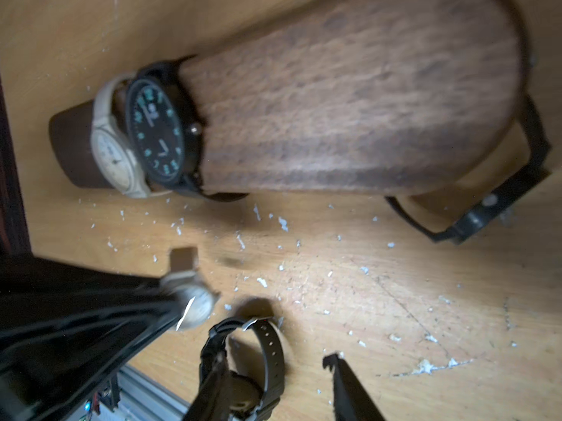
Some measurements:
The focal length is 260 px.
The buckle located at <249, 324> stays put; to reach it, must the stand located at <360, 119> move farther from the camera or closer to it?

Farther.

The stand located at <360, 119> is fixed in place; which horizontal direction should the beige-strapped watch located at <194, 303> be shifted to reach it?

Right.

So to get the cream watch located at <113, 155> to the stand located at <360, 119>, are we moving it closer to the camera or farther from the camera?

Closer.

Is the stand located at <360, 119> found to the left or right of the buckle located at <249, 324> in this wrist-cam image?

Right.

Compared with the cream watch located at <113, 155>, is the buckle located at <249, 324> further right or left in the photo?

Right.

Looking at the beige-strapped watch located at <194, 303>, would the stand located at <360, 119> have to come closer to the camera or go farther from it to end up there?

Farther.

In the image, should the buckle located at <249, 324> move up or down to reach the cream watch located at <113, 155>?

Up.

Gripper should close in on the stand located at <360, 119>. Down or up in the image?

Up.

